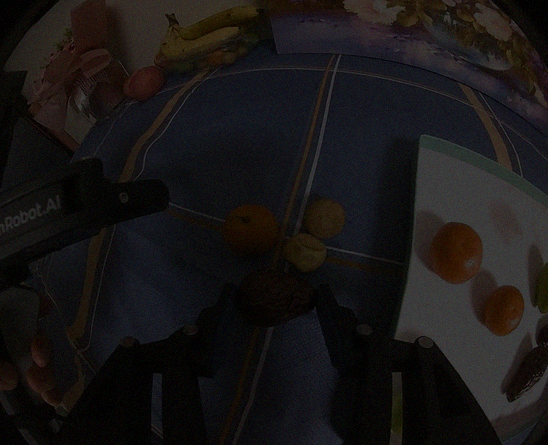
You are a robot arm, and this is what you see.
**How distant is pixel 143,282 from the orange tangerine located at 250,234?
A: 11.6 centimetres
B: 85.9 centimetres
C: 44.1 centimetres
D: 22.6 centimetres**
A: 11.6 centimetres

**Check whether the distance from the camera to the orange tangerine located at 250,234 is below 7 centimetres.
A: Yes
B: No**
B: No

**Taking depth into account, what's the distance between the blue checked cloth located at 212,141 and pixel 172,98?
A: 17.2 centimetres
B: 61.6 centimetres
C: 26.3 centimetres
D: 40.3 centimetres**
A: 17.2 centimetres

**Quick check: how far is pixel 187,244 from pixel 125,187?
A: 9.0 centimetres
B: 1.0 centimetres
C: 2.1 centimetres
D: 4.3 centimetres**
A: 9.0 centimetres

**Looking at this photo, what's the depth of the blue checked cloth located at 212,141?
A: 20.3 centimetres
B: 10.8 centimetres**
A: 20.3 centimetres

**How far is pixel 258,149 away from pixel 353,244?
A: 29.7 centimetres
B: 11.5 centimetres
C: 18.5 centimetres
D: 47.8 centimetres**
B: 11.5 centimetres

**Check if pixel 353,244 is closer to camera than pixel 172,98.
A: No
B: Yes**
B: Yes

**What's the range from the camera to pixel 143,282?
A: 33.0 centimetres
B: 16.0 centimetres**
B: 16.0 centimetres

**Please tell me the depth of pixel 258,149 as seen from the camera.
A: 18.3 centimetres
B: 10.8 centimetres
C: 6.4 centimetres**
A: 18.3 centimetres

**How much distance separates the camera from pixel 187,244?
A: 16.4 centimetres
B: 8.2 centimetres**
A: 16.4 centimetres

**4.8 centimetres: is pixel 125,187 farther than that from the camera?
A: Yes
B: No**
A: Yes

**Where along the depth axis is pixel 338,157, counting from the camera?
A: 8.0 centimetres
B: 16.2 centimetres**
B: 16.2 centimetres

